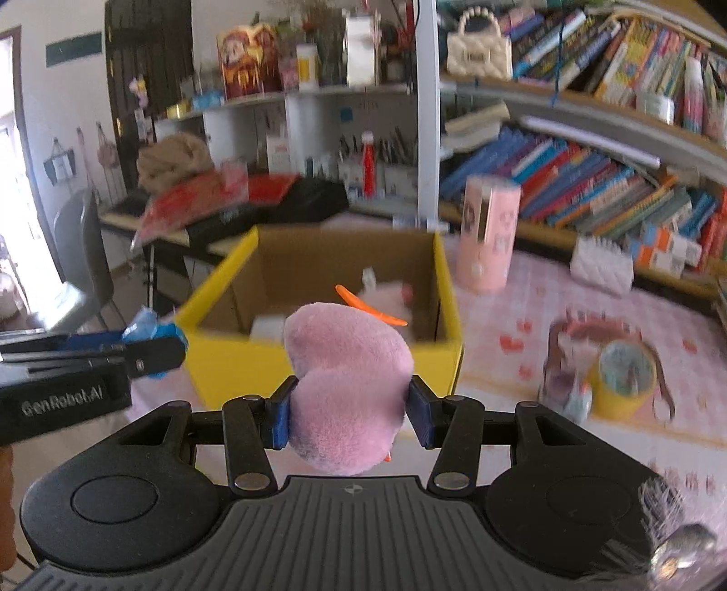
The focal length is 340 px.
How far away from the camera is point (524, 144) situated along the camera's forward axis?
22.18 inches

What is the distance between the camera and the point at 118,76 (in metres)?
1.461

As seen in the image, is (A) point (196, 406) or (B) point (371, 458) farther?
(A) point (196, 406)

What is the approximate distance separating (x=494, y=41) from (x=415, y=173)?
1.342 ft

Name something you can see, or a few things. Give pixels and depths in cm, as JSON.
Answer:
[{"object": "pink plush toy", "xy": [348, 387], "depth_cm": 11.6}]

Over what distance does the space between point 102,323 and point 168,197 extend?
41.05 inches

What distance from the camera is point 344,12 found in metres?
0.499

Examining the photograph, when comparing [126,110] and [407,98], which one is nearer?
[407,98]

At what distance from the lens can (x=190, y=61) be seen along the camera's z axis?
44.59 inches

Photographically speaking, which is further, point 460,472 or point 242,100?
point 242,100

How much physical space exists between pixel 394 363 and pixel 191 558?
98mm

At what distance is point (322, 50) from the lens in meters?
0.692

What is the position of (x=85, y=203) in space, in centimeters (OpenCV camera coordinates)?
(-109.1, -40.4, 102.6)

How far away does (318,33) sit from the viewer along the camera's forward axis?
2.229 feet

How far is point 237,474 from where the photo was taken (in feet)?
0.192

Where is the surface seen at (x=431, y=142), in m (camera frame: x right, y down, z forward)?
(0.152, -0.307, 0.587)

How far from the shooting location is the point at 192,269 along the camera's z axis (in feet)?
4.674

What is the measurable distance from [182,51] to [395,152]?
1244 mm
